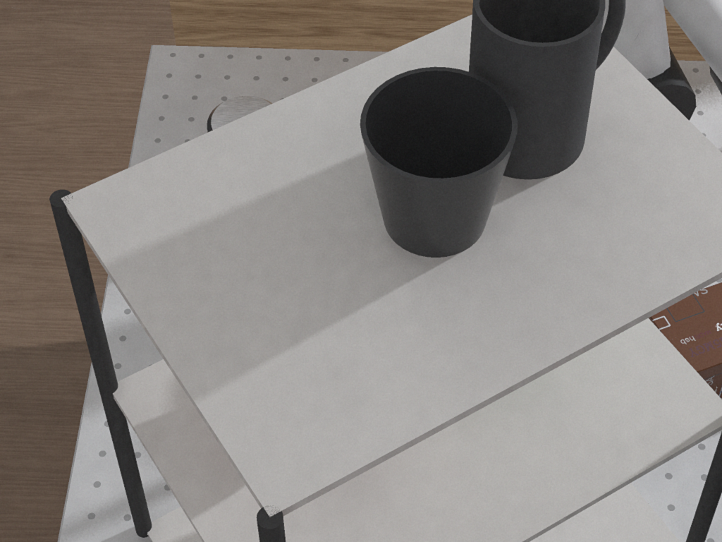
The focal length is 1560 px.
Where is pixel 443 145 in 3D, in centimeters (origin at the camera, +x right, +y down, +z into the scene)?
(4.7, -7.3, 90.4)

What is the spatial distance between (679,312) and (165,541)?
1.498ft

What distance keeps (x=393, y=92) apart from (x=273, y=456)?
0.700ft

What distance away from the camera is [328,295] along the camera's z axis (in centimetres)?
87.4

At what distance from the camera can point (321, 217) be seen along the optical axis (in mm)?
909

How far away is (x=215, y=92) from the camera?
1536mm

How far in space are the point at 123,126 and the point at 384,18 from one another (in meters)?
0.865

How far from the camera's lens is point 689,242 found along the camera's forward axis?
89.5 cm

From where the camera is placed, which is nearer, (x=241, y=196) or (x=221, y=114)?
(x=241, y=196)

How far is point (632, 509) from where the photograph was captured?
48.93 inches

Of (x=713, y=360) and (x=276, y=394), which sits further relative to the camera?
(x=713, y=360)

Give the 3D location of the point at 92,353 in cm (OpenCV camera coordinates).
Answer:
(-17.9, 5.5, 103.8)

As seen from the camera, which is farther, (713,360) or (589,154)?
(713,360)

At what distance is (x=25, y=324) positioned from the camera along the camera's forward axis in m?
2.269

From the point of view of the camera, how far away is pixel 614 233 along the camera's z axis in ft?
2.950

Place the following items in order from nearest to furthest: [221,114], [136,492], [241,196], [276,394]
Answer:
1. [276,394]
2. [241,196]
3. [136,492]
4. [221,114]

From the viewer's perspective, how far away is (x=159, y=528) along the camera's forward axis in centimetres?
123.7

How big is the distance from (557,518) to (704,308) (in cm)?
34.2

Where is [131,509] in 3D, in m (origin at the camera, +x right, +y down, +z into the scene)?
(-0.177, 0.184, 1.207)

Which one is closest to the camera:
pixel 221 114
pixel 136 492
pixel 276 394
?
pixel 276 394

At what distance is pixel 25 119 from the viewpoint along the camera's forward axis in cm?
251.6

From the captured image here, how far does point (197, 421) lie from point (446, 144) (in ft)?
0.936

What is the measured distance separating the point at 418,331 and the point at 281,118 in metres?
0.179
